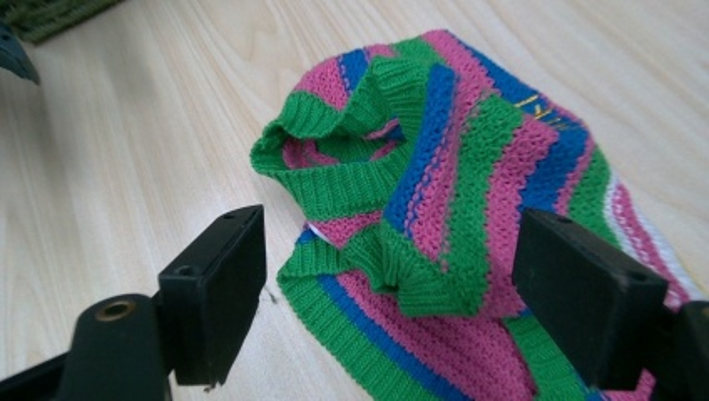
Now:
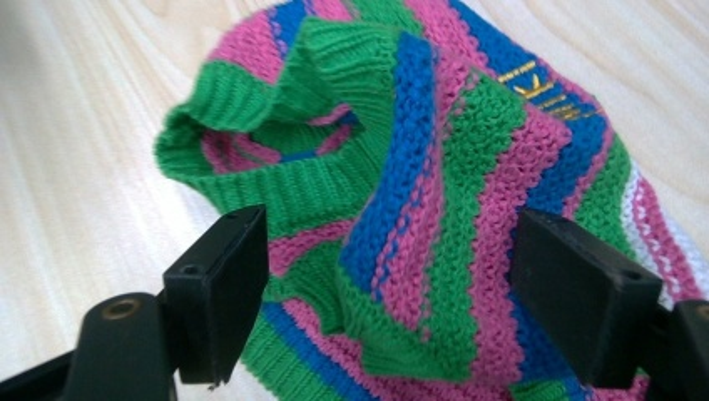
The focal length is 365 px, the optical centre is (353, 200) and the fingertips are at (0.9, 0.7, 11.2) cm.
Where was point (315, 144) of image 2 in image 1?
[367, 154]
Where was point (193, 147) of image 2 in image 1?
[276, 153]
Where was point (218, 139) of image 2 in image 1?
[293, 149]
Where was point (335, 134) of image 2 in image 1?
[383, 148]
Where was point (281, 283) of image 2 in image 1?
[341, 252]
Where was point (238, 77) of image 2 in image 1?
[315, 103]
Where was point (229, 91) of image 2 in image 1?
[308, 112]
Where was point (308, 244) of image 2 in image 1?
[362, 224]
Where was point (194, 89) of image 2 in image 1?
[284, 110]
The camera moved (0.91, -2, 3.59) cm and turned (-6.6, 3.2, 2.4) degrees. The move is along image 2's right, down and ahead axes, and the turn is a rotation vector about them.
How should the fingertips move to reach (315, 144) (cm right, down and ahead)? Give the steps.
In image 1: (367, 154)
Lens distortion: small
With the camera's turn undone = (367, 154) rotated by (6.6, -3.2, -2.4) degrees = (344, 110)
Disparity in y = 110 − 144 = -34 px
Pixels from centre = 110 − 200 = -90 px
Depth = (focal length × move down − pixels from centre × move ahead) / disparity = (365 × (-2) − (-90) × 3.59) / (-34) = (-730 − (-323.1)) / (-34) = -406.9 / (-34) = 12.0 cm
Right of the camera = (x − centre x) × depth / focal length = (315 − 353) × 12.0 / 365 = -1.2 cm
Down from the camera = (y − centre y) × depth / focal length = (144 − 200) × 12.0 / 365 = -1.8 cm
Offset = (right, down, depth) − fingertips = (-1.2, -1.8, 12.0) − (0.9, 0.7, 11.2) = (-2.1, -2.5, 0.8) cm
Between the fingers? no
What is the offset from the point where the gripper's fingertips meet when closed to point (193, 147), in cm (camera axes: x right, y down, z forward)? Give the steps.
In image 1: (276, 153)
Lens distortion: small
With the camera's turn undone = (276, 153) rotated by (6.6, -3.2, -2.4) degrees = (250, 112)
Disparity in x = 250 − 193 = 57 px
Pixels from centre = 250 − 353 = -103 px
Depth = (focal length × move right − pixels from centre × move ahead) / disparity = (365 × 0.91 − (-103) × 3.59) / 57 = (332.15 − (-369.77)) / 57 = 701.92 / 57 = 12.3 cm
Right of the camera = (x − centre x) × depth / focal length = (193 − 353) × 12.3 / 365 = -5.4 cm
Down from the camera = (y − centre y) × depth / focal length = (147 − 200) × 12.3 / 365 = -1.8 cm
Offset = (right, down, depth) − fingertips = (-5.4, -1.8, 12.3) − (0.9, 0.7, 11.2) = (-6.3, -2.5, 1.1) cm
Between the fingers? no
